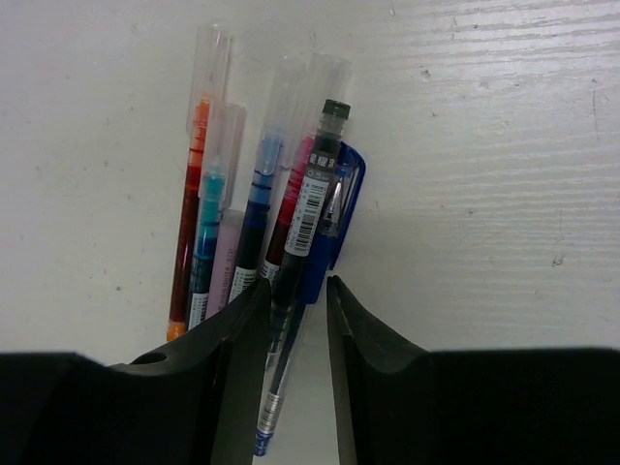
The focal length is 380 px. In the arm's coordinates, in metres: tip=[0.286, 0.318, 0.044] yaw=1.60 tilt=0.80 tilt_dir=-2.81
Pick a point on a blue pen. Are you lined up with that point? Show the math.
Blue pen: at (227, 118)
Where the gripper would land if it went straight down: (298, 284)
Error right in the image ~ -0.030 m
Error up in the image ~ 0.066 m
Image right, in the arm's axes = (cos(yaw), sin(yaw)) = (cos(1.60), sin(1.60)) = (-0.029, 1.000)
Image up, in the arm's axes = (-sin(yaw), cos(yaw)) = (-1.000, -0.029)
Move = error right * image right + error up * image up = -0.030 * (-0.029, 1.000) + 0.066 * (-1.000, -0.029) = (-0.065, -0.032) m
Target = tip + move = (0.286, 0.318) + (-0.065, -0.032) = (0.221, 0.286) m
Distance to move = sqrt((-0.065)**2 + (-0.032)**2) = 0.072 m
Lined up (within 0.02 m)? 0.072 >= 0.02, so no
